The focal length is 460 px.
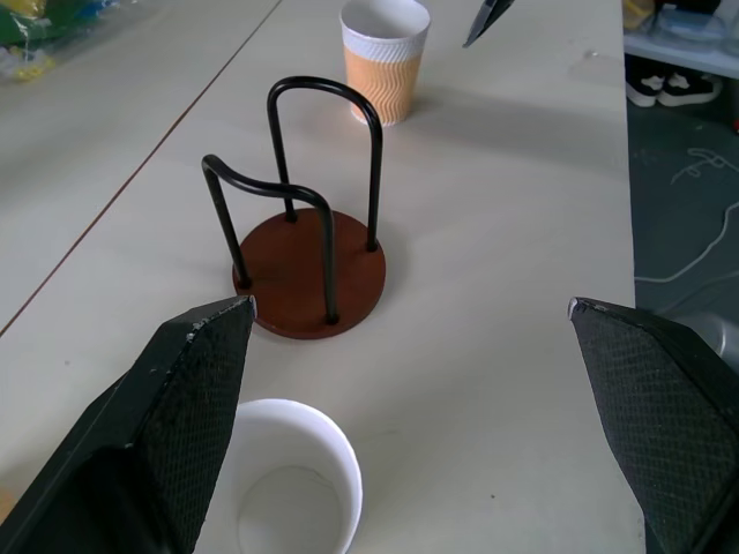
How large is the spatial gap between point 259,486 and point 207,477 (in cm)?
17.6

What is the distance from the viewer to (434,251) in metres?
0.327

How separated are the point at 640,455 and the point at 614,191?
35.0 cm

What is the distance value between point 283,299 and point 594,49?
44.9 centimetres

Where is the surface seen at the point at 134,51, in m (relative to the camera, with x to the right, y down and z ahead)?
(-0.228, -0.221, 0.441)

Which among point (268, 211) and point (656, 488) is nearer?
point (656, 488)

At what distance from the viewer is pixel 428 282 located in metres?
0.313

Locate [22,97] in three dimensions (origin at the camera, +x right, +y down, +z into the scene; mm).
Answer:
(-300, -157, 392)

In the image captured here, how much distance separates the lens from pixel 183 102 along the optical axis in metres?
0.403

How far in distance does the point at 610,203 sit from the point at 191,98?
1.210ft

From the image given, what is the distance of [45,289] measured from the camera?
0.295 m

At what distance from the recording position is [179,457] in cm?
6.6

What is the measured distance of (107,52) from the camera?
1.431 ft

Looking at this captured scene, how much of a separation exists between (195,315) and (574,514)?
243mm

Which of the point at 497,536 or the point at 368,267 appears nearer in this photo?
the point at 497,536

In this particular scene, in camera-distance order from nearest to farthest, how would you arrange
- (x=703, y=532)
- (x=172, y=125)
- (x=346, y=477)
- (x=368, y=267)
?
1. (x=703, y=532)
2. (x=346, y=477)
3. (x=368, y=267)
4. (x=172, y=125)

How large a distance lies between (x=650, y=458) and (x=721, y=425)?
0.017 m

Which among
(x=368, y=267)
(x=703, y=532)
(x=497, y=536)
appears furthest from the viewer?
(x=368, y=267)

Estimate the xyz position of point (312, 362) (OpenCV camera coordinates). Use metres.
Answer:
(-0.034, 0.051, 0.277)

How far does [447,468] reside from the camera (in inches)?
9.77

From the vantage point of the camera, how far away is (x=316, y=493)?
0.230 m

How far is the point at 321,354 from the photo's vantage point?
0.919ft

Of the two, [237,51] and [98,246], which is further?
[237,51]
